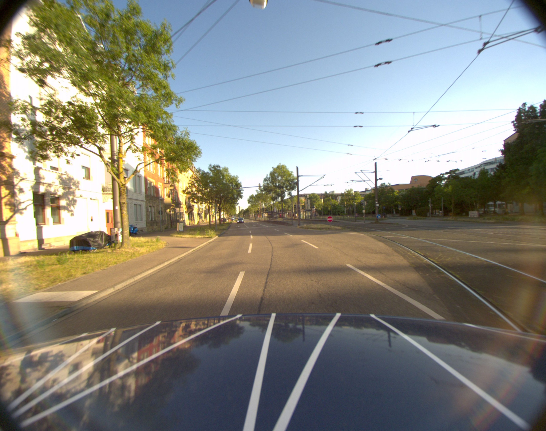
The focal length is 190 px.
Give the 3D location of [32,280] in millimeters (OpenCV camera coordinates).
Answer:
(-6968, 1822, 5526)

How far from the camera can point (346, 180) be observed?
85.5 feet

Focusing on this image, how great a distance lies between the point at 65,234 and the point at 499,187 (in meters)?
52.2

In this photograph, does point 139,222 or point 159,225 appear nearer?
point 139,222

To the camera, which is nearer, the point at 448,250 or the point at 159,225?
the point at 448,250

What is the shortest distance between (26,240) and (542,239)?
2612 cm

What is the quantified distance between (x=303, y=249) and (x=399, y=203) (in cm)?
5279

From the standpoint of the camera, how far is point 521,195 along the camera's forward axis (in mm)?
26871

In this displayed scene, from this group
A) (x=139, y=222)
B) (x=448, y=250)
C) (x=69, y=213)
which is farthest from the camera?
(x=139, y=222)

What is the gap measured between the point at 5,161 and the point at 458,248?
844 inches

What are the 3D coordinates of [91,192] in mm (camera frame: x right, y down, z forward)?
(-14849, -2041, 15596)

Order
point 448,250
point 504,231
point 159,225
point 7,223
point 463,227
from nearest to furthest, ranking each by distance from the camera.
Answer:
1. point 448,250
2. point 7,223
3. point 504,231
4. point 463,227
5. point 159,225

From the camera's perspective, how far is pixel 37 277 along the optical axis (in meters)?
5.87

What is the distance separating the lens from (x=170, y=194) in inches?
1368

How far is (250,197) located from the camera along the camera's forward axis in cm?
7278

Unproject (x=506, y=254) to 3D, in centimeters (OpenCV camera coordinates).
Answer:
(764, 121, 631)

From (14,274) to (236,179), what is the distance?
96.0ft

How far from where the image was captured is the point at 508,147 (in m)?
29.4

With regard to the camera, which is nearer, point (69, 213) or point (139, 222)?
point (69, 213)

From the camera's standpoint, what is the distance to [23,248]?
10500 millimetres

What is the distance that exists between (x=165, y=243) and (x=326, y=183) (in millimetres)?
21911

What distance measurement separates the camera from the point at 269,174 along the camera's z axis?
34776 millimetres

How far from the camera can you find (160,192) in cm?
3072
